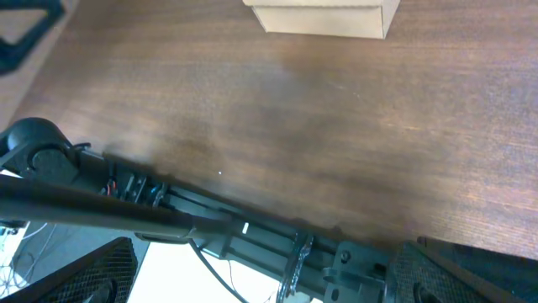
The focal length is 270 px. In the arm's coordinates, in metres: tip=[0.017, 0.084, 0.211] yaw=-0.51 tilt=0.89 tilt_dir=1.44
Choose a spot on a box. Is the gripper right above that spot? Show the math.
Box: pixel (346, 18)
Where the gripper would land: (354, 256)
Gap right in the picture ≈ 0.026 m (as if seen from straight overhead; perspective puts the point's pixel left of the landing spot)
Gap up in the picture ≈ 0.286 m
Picture right, in the arm's axes = (cos(yaw), sin(yaw)) = (cos(-0.51), sin(-0.51)) = (0.873, -0.488)
Picture up, in the arm's axes = (-sin(yaw), cos(yaw)) = (0.488, 0.873)
Move = gap right × picture right + gap up × picture up = 0.026 × (0.873, -0.488) + 0.286 × (0.488, 0.873) = (0.162, 0.237) m
Goal = tip + move = (0.017, 0.084) + (0.162, 0.237) = (0.179, 0.321) m
Length of the move = √(0.162² + 0.237²) = 0.287 m
Lined up (within 0.02 m)? 0.287 ≥ 0.02, so no
